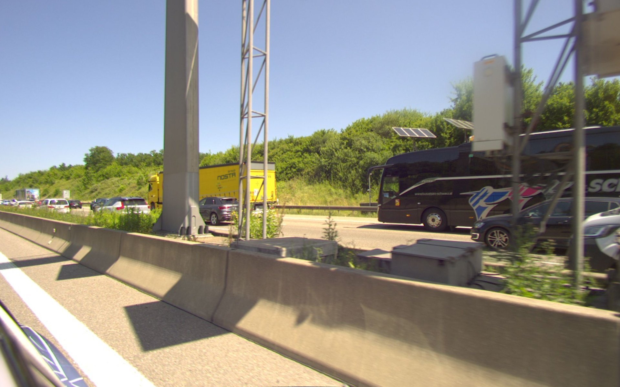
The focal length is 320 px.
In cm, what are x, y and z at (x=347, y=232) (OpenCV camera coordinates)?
(180, 166, 1379)

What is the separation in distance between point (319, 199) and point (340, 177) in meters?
3.51

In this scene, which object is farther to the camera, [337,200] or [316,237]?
[337,200]

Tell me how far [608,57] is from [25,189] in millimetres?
98334

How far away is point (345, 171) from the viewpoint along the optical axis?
104 feet

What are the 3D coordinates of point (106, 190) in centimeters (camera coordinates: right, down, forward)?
(-4772, -52, 7718)

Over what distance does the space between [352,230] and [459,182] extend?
489 centimetres

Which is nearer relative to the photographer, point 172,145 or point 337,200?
point 172,145

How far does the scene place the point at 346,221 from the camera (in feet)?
65.6

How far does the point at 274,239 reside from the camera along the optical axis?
11.9 m

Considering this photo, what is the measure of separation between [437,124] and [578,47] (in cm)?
2735

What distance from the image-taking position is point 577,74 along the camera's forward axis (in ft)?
8.63

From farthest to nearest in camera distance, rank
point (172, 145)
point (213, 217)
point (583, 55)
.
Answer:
1. point (213, 217)
2. point (172, 145)
3. point (583, 55)

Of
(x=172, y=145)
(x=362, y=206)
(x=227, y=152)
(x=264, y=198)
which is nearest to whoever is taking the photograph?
(x=264, y=198)

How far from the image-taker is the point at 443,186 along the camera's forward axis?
1316 centimetres

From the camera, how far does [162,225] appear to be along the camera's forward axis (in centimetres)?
790

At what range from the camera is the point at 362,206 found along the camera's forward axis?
86.7ft

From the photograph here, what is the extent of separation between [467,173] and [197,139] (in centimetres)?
1052

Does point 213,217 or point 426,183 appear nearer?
point 426,183

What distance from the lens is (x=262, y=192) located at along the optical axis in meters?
5.16

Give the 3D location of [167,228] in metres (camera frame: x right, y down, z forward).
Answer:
(-3.50, 0.89, 8.17)

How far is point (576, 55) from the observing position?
2627mm

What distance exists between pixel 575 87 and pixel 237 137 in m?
4.30
